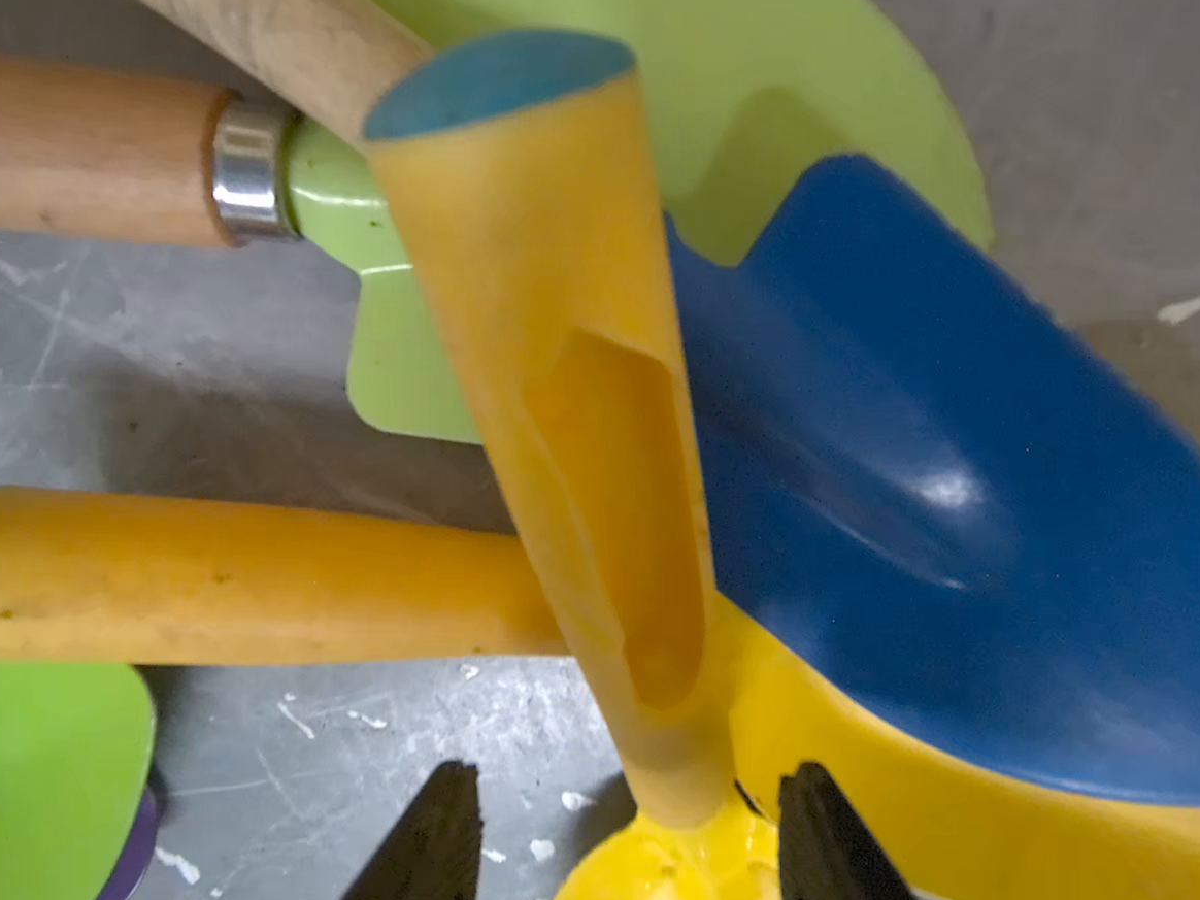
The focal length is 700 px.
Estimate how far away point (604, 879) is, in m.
0.127
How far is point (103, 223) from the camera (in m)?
0.103
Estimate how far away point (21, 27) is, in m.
0.119
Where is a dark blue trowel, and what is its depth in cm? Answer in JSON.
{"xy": [975, 478], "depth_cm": 9.2}
